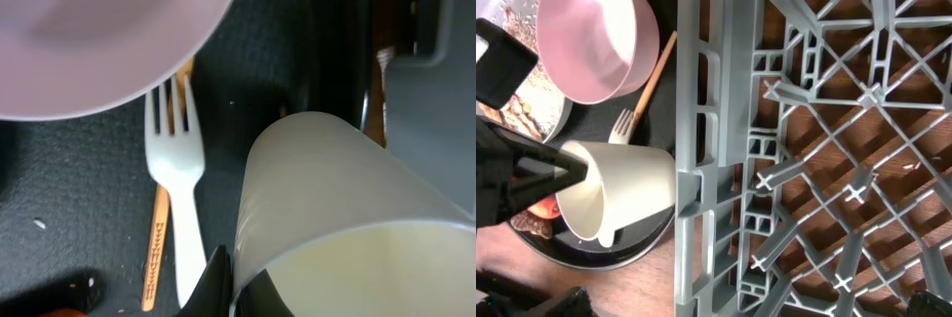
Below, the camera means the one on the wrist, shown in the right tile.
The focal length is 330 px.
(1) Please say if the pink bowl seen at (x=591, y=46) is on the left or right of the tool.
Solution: Left.
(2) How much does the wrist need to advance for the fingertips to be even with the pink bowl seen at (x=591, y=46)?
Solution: 29.4 cm.
